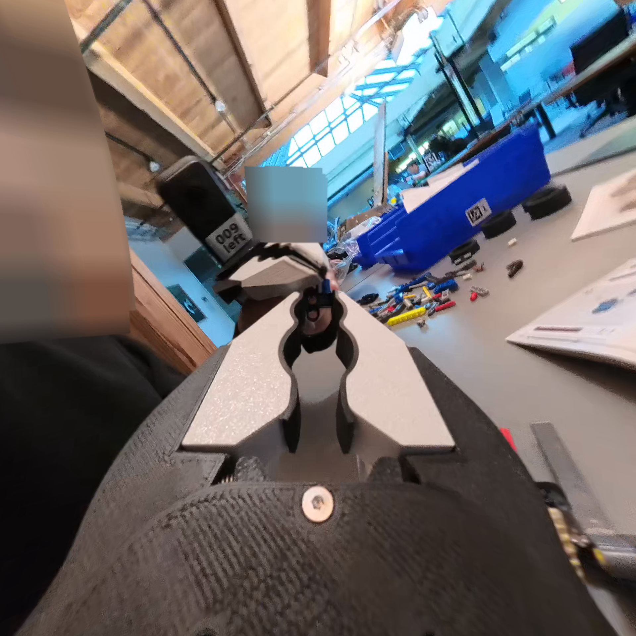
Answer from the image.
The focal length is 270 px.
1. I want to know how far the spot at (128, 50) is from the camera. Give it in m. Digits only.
2.53
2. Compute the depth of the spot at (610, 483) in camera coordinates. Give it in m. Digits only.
0.10
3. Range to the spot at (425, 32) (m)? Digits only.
4.00
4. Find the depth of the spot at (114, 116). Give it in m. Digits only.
2.97
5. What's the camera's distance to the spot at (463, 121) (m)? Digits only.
4.73
